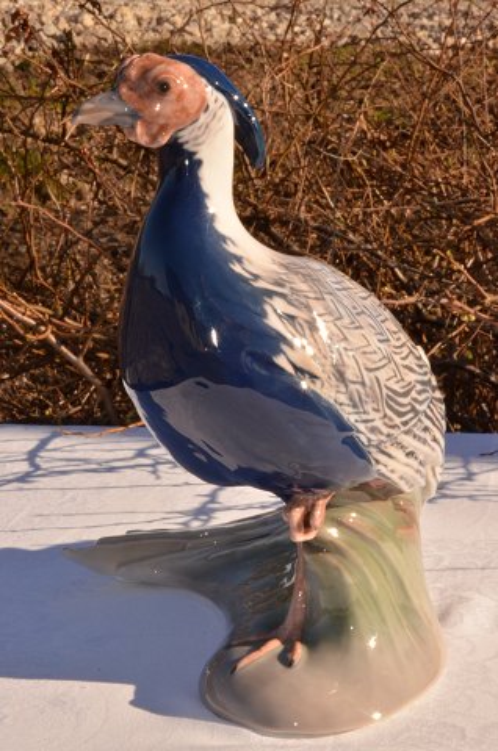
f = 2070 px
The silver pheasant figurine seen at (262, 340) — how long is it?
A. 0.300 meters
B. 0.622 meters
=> A
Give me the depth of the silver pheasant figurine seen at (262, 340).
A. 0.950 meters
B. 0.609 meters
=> A
